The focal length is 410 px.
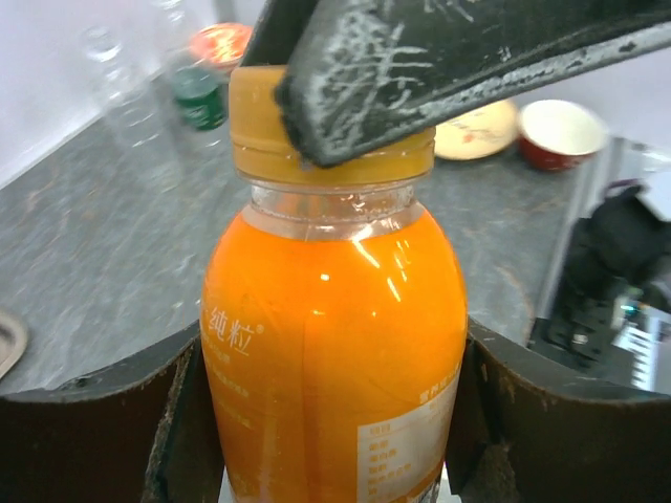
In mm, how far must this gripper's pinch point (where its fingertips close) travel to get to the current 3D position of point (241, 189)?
460

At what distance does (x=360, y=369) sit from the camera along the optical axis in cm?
7.8

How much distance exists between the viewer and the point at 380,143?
0.216 feet

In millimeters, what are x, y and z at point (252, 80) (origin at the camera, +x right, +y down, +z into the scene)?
(-16, -31, 74)

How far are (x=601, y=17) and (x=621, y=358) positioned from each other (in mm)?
494

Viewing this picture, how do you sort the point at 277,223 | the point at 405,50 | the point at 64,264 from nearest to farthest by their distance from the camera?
the point at 405,50, the point at 277,223, the point at 64,264

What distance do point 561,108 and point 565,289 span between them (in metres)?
0.29

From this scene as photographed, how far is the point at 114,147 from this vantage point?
2.015ft

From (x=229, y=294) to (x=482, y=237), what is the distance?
0.50 metres

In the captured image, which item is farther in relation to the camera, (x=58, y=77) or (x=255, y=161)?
(x=58, y=77)

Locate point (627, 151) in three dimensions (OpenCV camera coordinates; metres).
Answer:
(0.449, -0.160, 0.638)

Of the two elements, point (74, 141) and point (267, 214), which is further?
point (74, 141)

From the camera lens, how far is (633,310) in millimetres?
487

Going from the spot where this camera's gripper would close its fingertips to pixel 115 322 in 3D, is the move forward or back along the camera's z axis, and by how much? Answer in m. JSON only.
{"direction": "forward", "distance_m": 0.312}

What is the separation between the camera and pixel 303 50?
0.191ft

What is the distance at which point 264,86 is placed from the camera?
0.07 meters

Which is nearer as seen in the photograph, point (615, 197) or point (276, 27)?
point (276, 27)

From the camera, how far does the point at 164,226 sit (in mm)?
536

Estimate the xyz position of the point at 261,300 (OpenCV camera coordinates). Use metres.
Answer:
(-0.016, 0.009, 0.080)

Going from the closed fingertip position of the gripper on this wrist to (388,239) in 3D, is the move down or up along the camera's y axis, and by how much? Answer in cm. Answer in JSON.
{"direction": "up", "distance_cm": 2.1}

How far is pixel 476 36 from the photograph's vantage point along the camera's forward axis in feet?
0.20

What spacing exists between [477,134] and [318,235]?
0.62 m

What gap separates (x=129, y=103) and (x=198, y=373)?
1.508 ft

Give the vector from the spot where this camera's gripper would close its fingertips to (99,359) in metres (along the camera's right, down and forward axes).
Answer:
(-0.259, 0.097, 0.288)

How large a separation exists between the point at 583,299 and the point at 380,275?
484 mm

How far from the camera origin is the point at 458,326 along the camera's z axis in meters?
0.09

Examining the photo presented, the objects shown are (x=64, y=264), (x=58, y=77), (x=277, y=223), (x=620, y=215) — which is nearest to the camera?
(x=277, y=223)
